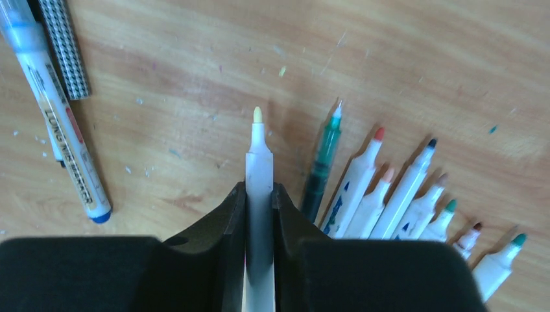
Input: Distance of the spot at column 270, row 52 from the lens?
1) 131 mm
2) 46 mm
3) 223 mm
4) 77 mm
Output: 1
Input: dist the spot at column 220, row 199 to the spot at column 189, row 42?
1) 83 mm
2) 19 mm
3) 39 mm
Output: 1
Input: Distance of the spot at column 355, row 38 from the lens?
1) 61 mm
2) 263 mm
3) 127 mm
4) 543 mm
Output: 3
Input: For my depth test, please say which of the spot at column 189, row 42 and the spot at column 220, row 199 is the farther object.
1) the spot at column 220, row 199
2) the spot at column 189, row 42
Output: 1
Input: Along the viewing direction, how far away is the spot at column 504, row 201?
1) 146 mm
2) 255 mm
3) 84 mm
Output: 1
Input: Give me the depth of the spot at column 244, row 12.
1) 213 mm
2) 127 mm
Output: 2
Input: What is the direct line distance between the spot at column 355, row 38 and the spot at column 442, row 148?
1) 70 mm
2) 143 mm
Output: 1
